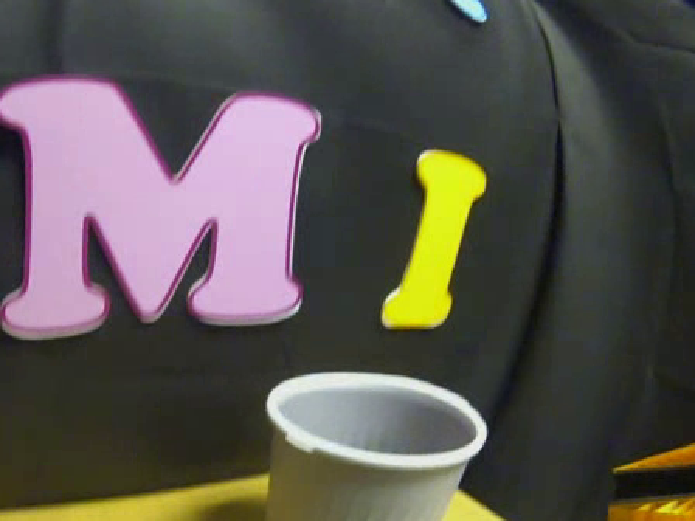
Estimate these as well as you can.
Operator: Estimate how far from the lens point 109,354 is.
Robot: 18.2 inches.
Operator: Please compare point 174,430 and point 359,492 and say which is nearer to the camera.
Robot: Point 359,492.
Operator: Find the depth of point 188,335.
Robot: 20.4 inches.
